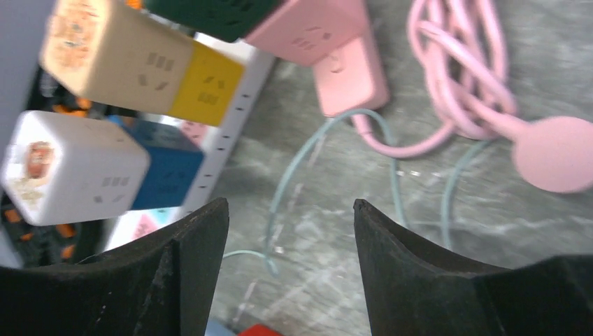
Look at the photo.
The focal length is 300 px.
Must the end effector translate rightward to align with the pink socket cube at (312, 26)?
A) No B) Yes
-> B
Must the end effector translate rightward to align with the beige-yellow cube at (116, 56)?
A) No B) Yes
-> A
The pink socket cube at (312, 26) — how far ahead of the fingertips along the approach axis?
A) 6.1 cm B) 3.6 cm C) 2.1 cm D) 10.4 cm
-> D
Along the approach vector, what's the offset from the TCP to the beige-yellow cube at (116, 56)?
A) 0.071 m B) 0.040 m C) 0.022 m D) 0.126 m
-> A
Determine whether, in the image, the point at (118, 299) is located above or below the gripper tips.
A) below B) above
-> A
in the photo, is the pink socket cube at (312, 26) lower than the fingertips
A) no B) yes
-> A
